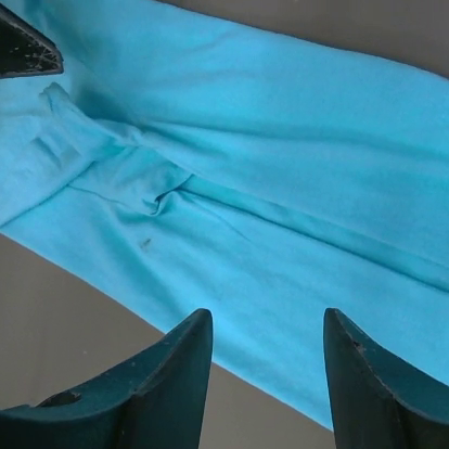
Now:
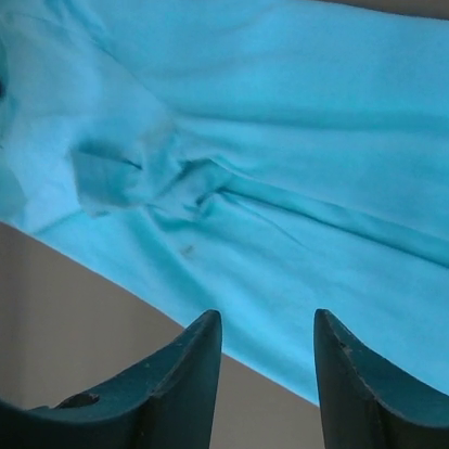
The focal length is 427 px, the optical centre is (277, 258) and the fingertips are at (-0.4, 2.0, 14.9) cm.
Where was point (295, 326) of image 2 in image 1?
[241, 314]
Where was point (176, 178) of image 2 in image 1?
[137, 176]
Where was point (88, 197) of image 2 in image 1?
[52, 190]
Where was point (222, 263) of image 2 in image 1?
[177, 255]
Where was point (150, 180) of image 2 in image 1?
[113, 177]
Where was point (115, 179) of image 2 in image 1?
[80, 174]
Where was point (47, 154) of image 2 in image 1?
[16, 150]
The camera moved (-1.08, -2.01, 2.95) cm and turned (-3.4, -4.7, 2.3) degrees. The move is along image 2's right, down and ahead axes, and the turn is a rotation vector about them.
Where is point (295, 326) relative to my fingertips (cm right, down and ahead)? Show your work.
In image 1: (241, 314)
Lens distortion: small
Corrected for the turn = (241, 314) rotated by (3.4, 4.7, -2.3) degrees = (278, 289)
Parallax in y = 289 - 326 = -37 px
Pixels from centre = 289 - 258 = 31 px
Depth = (focal length * move down - pixels from centre * move ahead) / parallax = (427 * (-2.01) - 31 * 2.95) / (-37) = (-858.27 - 91.45) / (-37) = -949.72 / (-37) = 25.7 cm
Right of the camera = (x - centre x) * depth / focal length = (295 - 277) * 25.7 / 427 = 1.1 cm
Down from the camera = (y - centre y) * depth / focal length = (326 - 258) * 25.7 / 427 = 4.1 cm
Offset = (right, down, depth) - fingertips = (1.1, 4.1, 25.7) - (-0.4, 2.0, 14.9) = (1.5, 2.1, 10.8) cm
Between the fingers? no
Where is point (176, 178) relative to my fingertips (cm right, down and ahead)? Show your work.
In image 1: (137, 176)
Lens distortion: small
Corrected for the turn = (137, 176) rotated by (3.4, 4.7, -2.3) degrees = (170, 157)
Parallax in y = 157 - 178 = -21 px
Pixels from centre = 157 - 258 = -101 px
Depth = (focal length * move down - pixels from centre * move ahead) / parallax = (427 * (-2.01) - (-101) * 2.95) / (-21) = (-858.27 - (-297.95)) / (-21) = -560.32 / (-21) = 26.7 cm
Right of the camera = (x - centre x) * depth / focal length = (176 - 277) * 26.7 / 427 = -6.3 cm
Down from the camera = (y - centre y) * depth / focal length = (178 - 258) * 26.7 / 427 = -5.0 cm
Offset = (right, down, depth) - fingertips = (-6.3, -5.0, 26.7) - (-0.4, 2.0, 14.9) = (-5.9, -7.0, 11.8) cm
Between the fingers? no
